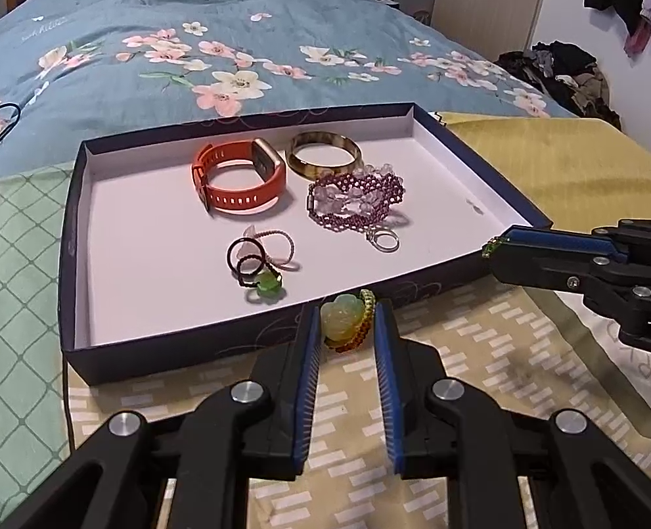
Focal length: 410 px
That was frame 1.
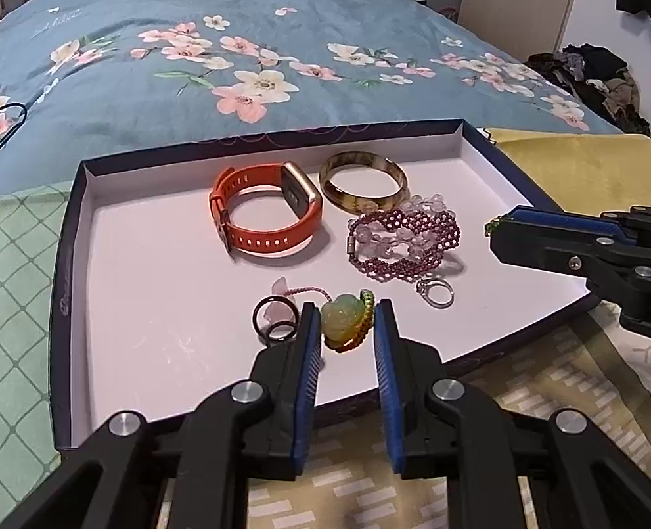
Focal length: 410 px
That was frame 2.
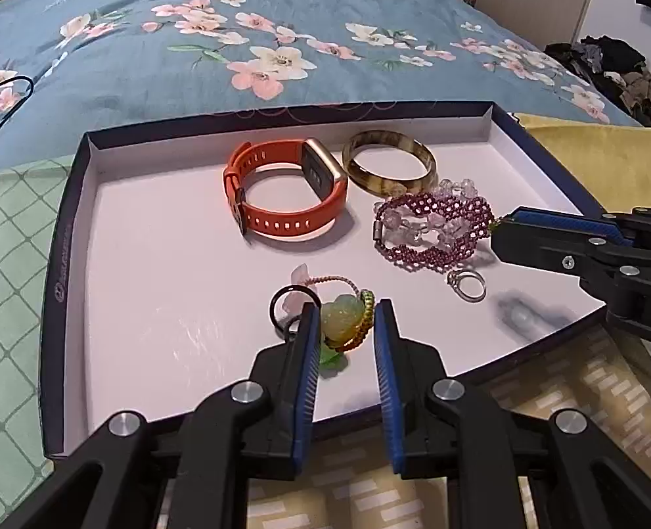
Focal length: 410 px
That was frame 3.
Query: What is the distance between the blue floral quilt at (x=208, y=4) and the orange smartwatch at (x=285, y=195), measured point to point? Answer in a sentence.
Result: Measured in 3D, the distance from the blue floral quilt at (x=208, y=4) to the orange smartwatch at (x=285, y=195) is 62.5 cm.
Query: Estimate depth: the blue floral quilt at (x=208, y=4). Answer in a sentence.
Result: The blue floral quilt at (x=208, y=4) lies at roughly 62.4 cm from the camera.
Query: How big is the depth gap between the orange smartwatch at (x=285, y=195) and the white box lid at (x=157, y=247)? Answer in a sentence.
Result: Depth-wise, the orange smartwatch at (x=285, y=195) exceeds the white box lid at (x=157, y=247) by 3.4 cm.
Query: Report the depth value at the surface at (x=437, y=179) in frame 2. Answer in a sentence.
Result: The surface at (x=437, y=179) in frame 2 appears at a camera distance of 29.8 cm.
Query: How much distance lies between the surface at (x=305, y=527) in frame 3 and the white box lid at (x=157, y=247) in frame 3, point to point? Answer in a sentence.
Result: The vector from the surface at (x=305, y=527) in frame 3 to the white box lid at (x=157, y=247) in frame 3 has a length of 14.7 cm.
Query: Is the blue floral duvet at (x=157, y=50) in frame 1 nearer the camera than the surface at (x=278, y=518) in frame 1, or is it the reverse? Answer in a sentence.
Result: Out of the blue floral duvet at (x=157, y=50) in frame 1 and the surface at (x=278, y=518) in frame 1, closest to the camera is the surface at (x=278, y=518) in frame 1.
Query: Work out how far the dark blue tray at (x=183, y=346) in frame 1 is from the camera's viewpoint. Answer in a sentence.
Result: The camera sees the dark blue tray at (x=183, y=346) in frame 1 at a depth of 17.2 cm.
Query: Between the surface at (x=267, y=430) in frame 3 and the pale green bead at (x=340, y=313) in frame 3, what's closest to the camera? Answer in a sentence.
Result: Looking at the surface at (x=267, y=430) in frame 3 and the pale green bead at (x=340, y=313) in frame 3, what sits nearer the lens is the surface at (x=267, y=430) in frame 3.
